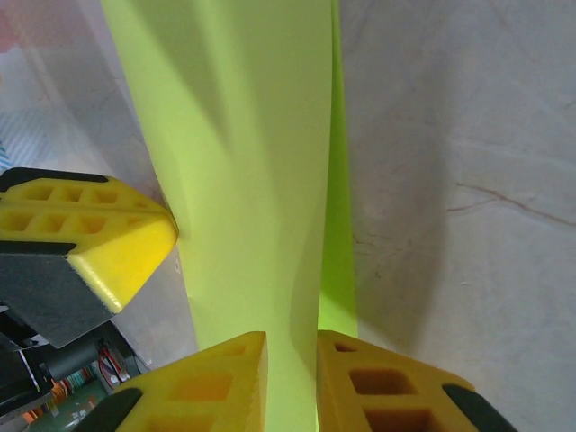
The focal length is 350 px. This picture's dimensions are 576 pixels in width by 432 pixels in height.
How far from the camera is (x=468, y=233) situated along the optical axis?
0.198 ft

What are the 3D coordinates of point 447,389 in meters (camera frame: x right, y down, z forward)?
(0.029, 0.030, 0.061)

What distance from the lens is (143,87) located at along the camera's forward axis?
0.126 meters

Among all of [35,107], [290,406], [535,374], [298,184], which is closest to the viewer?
[535,374]

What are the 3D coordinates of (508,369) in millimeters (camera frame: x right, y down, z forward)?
(41, 28, 64)

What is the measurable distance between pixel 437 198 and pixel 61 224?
0.423ft

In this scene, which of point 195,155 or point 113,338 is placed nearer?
point 195,155

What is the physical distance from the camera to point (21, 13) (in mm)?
205

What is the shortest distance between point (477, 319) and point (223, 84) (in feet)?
0.259

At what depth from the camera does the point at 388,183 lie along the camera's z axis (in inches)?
2.69

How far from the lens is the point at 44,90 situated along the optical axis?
9.04 inches

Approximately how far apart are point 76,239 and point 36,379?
1.114ft

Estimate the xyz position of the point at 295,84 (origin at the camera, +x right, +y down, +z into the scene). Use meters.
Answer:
(0.002, -0.028, 0.075)

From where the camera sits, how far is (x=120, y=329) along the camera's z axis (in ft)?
1.154

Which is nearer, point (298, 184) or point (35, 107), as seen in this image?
point (298, 184)

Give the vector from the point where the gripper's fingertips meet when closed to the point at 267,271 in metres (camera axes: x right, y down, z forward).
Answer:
(-0.007, -0.018, 0.018)

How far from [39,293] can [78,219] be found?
0.029 metres

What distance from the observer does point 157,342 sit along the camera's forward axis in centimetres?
25.5

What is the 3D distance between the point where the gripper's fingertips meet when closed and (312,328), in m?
0.013

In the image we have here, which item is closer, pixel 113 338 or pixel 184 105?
pixel 184 105

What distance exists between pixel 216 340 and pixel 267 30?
136 mm

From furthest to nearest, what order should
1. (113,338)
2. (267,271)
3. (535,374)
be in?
1. (113,338)
2. (267,271)
3. (535,374)

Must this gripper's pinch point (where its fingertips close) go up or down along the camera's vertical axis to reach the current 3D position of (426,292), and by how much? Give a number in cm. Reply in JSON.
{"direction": "up", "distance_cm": 2.0}

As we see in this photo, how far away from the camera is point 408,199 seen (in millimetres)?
67

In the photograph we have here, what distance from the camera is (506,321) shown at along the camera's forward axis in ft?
0.201

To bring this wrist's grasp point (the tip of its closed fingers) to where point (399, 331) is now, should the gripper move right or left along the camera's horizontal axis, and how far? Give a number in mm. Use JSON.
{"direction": "right", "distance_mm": 25}

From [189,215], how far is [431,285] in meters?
0.094
